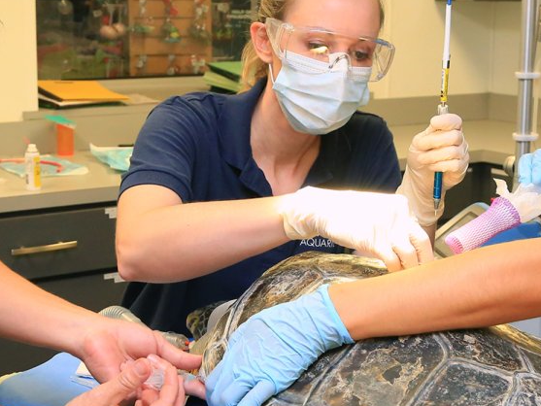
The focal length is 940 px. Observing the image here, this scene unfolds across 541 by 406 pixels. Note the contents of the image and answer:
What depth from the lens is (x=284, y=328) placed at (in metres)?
1.22

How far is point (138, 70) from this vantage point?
376cm

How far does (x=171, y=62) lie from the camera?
3819 millimetres

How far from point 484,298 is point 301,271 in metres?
0.33

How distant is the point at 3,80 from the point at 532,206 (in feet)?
7.17

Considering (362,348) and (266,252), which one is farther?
(266,252)

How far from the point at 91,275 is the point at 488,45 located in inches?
85.8

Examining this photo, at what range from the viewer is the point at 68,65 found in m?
3.61

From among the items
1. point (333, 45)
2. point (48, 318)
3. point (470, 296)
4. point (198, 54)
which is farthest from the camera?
point (198, 54)

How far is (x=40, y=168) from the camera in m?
2.88

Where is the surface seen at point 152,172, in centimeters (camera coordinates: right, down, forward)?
(-21, -5, 163)

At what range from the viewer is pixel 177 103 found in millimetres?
1790

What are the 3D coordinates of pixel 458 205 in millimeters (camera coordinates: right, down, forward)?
(677, 8, 3365)

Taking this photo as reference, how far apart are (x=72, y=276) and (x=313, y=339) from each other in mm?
1688

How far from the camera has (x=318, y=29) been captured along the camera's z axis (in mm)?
1696

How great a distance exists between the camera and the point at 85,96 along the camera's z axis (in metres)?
3.33

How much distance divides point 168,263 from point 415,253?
411 mm

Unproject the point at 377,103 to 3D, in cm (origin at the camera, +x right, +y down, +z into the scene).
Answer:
(44, -41, 381)

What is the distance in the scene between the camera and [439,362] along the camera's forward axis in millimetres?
1159

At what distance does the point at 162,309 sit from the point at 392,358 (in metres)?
0.63

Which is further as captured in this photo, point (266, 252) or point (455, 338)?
point (266, 252)

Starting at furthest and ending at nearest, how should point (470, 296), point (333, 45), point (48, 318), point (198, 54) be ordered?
point (198, 54) → point (333, 45) → point (48, 318) → point (470, 296)

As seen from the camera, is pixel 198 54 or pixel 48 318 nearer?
pixel 48 318
